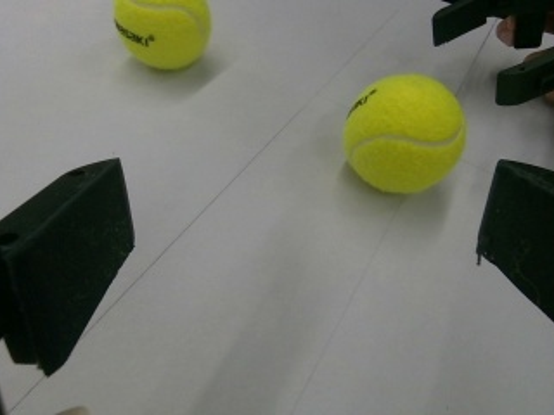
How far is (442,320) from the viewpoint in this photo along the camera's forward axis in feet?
0.599

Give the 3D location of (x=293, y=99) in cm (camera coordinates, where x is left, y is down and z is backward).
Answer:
(-1.2, -8.1, -28.2)

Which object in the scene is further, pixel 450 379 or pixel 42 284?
pixel 450 379

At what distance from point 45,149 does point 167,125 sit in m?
0.072

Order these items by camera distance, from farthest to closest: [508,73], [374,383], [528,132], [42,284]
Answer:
[528,132] → [508,73] → [374,383] → [42,284]

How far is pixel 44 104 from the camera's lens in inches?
9.78

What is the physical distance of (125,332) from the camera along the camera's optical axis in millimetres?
163

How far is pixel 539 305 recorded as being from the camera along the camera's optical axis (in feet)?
0.252

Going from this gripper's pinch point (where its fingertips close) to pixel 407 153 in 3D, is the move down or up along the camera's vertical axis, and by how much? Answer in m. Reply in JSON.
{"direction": "up", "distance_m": 0.023}

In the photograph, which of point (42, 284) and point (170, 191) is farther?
point (170, 191)

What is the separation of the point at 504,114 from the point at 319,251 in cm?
21.2

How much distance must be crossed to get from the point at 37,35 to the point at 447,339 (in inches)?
14.11

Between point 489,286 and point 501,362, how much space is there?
0.040 metres

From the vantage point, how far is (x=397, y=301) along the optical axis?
0.187 m

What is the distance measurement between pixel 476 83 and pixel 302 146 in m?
0.186

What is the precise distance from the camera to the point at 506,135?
0.281 metres

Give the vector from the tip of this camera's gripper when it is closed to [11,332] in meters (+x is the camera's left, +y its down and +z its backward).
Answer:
(0.049, 0.025, 0.046)

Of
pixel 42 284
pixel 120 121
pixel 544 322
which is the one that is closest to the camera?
pixel 42 284

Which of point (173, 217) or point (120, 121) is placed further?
point (120, 121)

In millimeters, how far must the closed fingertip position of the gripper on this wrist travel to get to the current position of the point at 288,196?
114

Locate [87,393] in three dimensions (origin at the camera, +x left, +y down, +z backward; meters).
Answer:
(0.074, 0.073, -0.147)

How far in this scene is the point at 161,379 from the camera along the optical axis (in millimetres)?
153

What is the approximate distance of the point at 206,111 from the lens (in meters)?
0.262

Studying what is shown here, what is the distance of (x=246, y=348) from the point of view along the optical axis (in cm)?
16.5

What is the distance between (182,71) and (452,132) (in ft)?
0.657

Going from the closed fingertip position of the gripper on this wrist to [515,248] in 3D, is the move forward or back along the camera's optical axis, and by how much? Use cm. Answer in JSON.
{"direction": "back", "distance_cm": 2.6}

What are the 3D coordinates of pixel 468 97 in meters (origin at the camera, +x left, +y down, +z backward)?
(-0.159, -0.092, -0.309)
